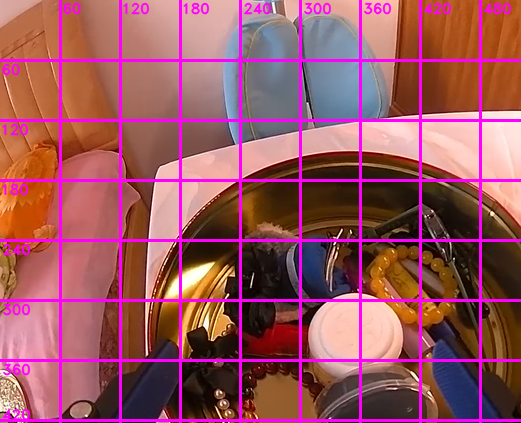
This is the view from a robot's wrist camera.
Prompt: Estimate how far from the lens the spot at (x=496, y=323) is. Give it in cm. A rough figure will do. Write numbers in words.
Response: twenty centimetres

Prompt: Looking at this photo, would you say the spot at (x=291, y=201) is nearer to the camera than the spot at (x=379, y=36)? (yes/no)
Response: yes

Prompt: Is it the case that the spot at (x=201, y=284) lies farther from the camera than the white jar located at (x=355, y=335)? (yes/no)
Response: yes

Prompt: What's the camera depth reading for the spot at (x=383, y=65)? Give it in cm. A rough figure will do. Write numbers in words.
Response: one hundred fourteen centimetres

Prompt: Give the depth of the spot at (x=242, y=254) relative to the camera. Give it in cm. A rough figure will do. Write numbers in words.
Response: twenty-five centimetres

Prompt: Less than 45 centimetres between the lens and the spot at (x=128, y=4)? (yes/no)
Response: no

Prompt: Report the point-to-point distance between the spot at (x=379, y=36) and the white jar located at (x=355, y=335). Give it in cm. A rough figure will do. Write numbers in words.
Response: one hundred twenty-one centimetres

